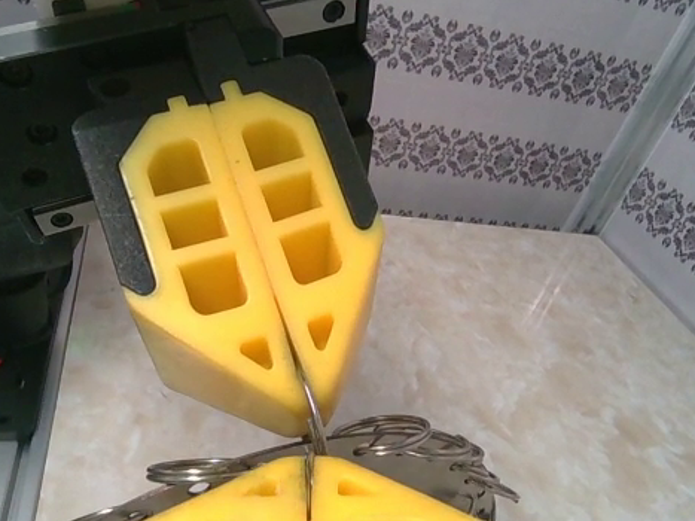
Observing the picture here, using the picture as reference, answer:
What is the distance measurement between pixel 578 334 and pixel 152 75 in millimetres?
629

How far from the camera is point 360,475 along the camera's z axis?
83 millimetres

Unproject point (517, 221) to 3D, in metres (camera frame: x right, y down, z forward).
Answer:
(0.263, -0.061, 0.934)

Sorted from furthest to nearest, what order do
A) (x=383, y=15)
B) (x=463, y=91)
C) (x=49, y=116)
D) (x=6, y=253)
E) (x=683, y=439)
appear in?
1. (x=463, y=91)
2. (x=383, y=15)
3. (x=683, y=439)
4. (x=6, y=253)
5. (x=49, y=116)

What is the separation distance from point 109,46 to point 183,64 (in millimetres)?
16

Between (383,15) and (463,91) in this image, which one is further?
(463,91)

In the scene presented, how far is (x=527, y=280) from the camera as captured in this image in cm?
73.1

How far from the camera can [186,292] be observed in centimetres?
10.4

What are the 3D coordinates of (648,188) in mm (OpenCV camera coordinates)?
(432, -104, 871)

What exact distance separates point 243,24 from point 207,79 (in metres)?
0.017

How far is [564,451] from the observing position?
51.1 centimetres

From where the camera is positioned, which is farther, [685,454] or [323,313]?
[685,454]

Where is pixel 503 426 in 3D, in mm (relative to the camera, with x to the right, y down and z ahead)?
(135, 144, 516)

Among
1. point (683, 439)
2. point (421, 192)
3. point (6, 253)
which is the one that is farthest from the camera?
point (421, 192)

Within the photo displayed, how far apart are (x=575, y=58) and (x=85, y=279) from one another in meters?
0.662

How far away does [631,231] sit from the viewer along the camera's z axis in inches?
35.12

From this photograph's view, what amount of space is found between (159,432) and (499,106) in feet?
2.012

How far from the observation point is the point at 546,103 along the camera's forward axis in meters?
0.818

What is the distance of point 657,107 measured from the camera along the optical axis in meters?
0.842

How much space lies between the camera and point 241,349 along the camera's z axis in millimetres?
103

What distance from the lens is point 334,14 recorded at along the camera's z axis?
0.491 ft

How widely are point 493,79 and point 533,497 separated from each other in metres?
0.526

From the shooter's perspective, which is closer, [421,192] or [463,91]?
[463,91]
